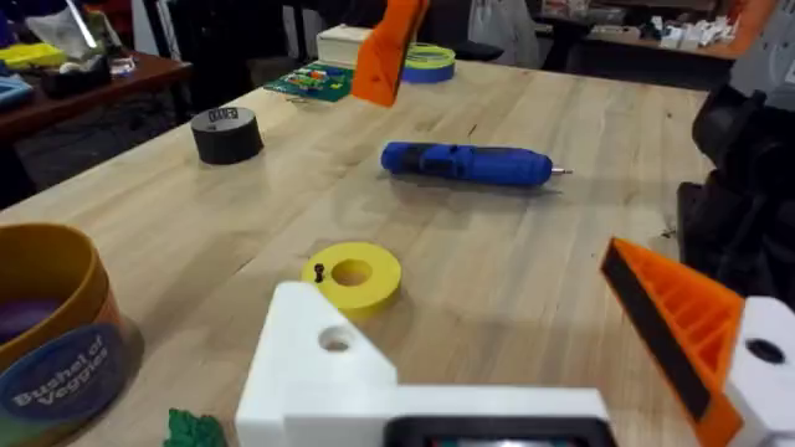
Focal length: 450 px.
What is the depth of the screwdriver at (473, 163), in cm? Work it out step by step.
Real span ~ 23.7 cm
Endpoints: (381, 158), (571, 170)
Apparent span = sqrt((571 - 381)**2 + (170 - 158)**2) = 190 px
Depth = focal length * real span / apparent span = 450 * 23.7 / 190 = 56.1 cm
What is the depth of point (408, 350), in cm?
35.7
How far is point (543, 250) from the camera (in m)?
0.456
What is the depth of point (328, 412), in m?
0.098
